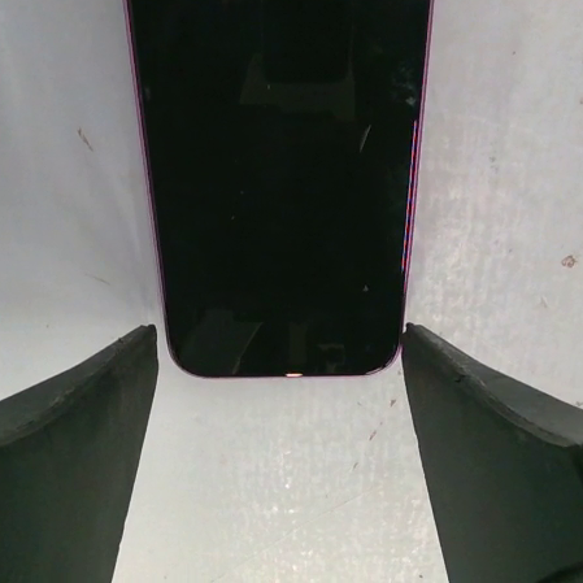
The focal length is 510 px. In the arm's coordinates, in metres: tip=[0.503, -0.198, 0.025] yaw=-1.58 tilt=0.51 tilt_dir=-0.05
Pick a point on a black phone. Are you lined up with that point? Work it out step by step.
Black phone: pixel (279, 69)
Spot straight below the gripper: (276, 324)
Error right in the image: about 0.001 m
Error up in the image: about 0.072 m
Image right, in the arm's axes = (cos(yaw), sin(yaw)) = (cos(-1.58), sin(-1.58)) = (-0.009, -1.000)
Image up, in the arm's axes = (-sin(yaw), cos(yaw)) = (1.000, -0.009)
Move = error right * image right + error up * image up = 0.001 * (-0.009, -1.000) + 0.072 * (1.000, -0.009) = (0.072, -0.002) m
Goal = tip + move = (0.503, -0.198) + (0.072, -0.002) = (0.575, -0.200) m
Distance to move = sqrt(0.072^2 + (-0.002)^2) = 0.072 m
Lined up (within 0.02 m)? 0.072 >= 0.02, so no
